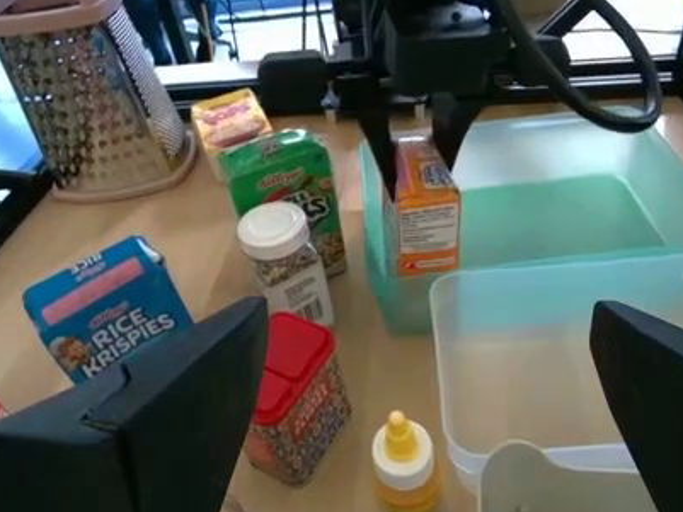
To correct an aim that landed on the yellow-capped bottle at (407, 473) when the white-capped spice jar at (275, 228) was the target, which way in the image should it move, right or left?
left
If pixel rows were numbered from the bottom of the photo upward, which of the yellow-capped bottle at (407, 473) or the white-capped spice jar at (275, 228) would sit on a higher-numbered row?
the white-capped spice jar
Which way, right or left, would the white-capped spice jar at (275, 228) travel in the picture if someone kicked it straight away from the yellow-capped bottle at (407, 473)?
left
